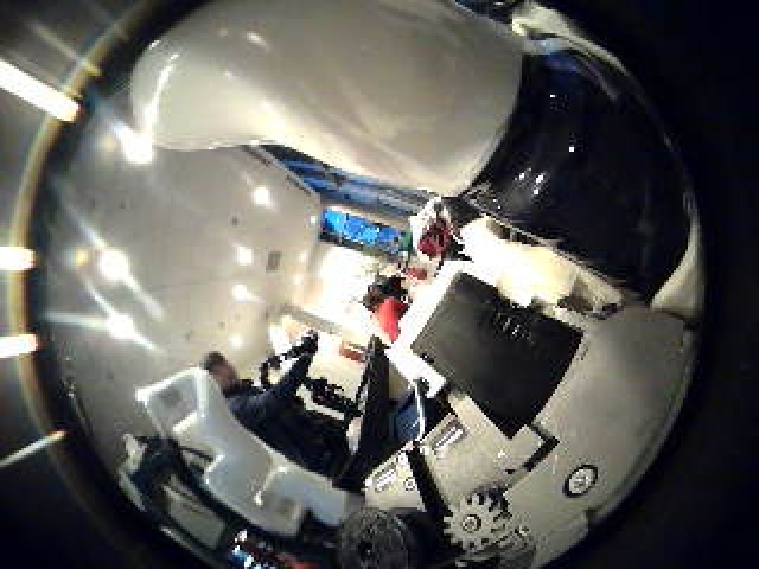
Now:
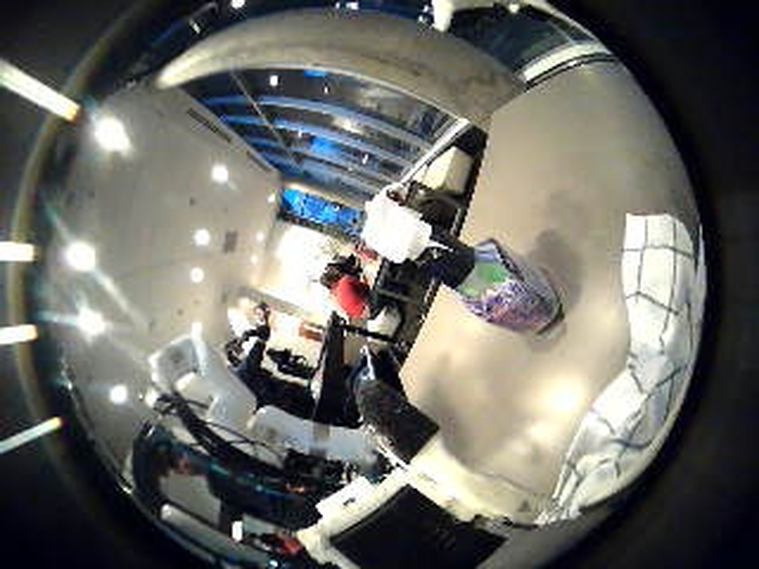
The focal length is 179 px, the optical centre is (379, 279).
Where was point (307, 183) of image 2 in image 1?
[347, 205]
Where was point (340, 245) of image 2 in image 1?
[382, 264]
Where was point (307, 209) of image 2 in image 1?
[348, 231]
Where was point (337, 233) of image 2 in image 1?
[379, 253]
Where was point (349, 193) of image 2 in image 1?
[390, 212]
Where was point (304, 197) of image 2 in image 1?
[345, 219]
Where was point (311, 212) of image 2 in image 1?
[353, 233]
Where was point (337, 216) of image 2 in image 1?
[379, 237]
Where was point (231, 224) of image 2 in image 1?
[273, 244]
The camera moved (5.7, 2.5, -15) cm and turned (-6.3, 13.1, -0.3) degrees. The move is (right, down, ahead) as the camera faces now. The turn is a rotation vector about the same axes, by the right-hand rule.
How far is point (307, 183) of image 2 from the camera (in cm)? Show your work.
Match in image 1: (347, 205)
Lens distortion: too large to triangulate
Estimated depth ≈ 524.9 cm
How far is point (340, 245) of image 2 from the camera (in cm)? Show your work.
Match in image 1: (382, 264)
Lens distortion: small
Without the rotation = (382, 264) rotated by (6.3, -13.1, 0.3) degrees = (340, 243)
Disparity in y = 243 - 245 = -2 px, too small to triangulate
Estimated depth ≈ 626.8 cm
